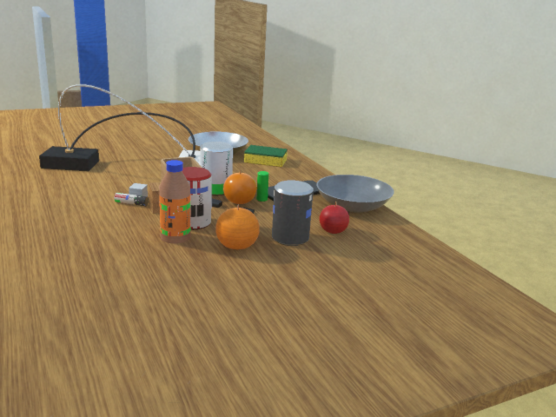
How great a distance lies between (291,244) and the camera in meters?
1.077

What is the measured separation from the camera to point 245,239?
1021 mm

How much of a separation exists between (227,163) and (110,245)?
347mm

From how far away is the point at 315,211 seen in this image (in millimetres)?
1246

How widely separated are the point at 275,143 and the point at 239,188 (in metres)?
0.524

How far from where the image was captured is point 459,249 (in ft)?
8.304

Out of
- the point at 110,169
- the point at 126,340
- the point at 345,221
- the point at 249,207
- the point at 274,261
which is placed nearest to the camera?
the point at 126,340

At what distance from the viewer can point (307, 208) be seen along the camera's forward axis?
41.79 inches

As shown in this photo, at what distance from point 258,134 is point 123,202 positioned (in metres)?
0.681

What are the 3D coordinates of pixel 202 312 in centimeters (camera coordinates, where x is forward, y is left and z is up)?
(85.9, 11.4, -15.8)

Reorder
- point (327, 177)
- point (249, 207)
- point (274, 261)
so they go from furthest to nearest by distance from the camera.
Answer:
point (327, 177) → point (249, 207) → point (274, 261)

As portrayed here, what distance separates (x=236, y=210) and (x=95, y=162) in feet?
1.878

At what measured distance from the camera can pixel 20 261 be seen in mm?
971

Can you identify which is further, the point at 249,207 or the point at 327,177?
the point at 327,177

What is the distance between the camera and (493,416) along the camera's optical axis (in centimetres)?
156.8

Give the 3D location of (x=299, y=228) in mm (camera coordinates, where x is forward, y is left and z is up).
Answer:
(1067, -40, -39)

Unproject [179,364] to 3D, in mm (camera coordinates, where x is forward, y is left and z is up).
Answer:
(744, 130, -205)

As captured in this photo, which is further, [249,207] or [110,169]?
[110,169]

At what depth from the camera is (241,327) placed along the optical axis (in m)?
0.829

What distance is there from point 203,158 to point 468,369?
0.738 metres

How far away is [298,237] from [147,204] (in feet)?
1.182

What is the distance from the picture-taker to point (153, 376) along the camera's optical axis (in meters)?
0.719
